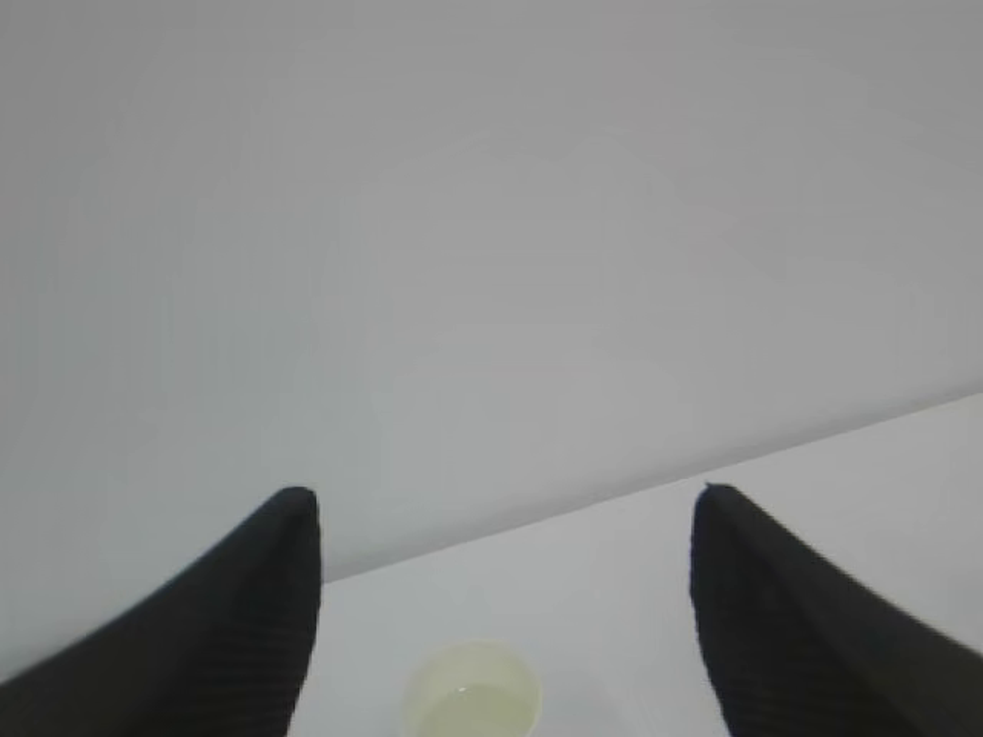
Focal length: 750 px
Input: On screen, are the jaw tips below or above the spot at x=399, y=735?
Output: above
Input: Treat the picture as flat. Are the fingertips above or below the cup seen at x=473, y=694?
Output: above
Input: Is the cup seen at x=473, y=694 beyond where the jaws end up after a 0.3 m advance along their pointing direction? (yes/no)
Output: no
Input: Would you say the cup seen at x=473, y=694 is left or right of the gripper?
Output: left
